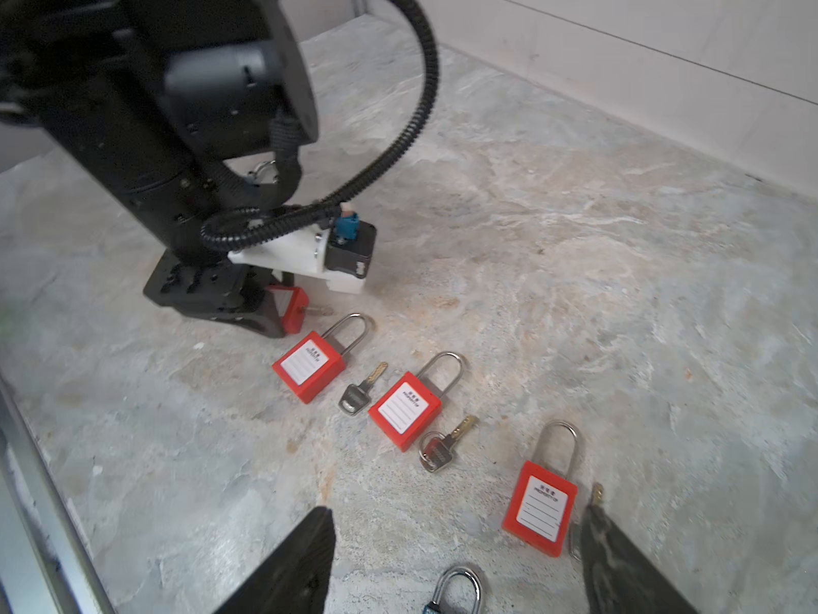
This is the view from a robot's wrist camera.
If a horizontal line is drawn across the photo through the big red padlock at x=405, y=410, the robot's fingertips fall below it.
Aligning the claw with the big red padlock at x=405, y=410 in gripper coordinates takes 1.2 inches to the left and 3.4 inches down.
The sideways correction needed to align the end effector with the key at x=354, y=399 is 3.0 inches to the left.
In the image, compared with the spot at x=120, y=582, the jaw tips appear higher.
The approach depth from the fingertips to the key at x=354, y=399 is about 7.0 inches.
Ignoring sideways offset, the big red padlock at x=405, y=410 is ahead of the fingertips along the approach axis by 6.1 inches.
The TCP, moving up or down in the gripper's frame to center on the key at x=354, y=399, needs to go 3.7 inches down.
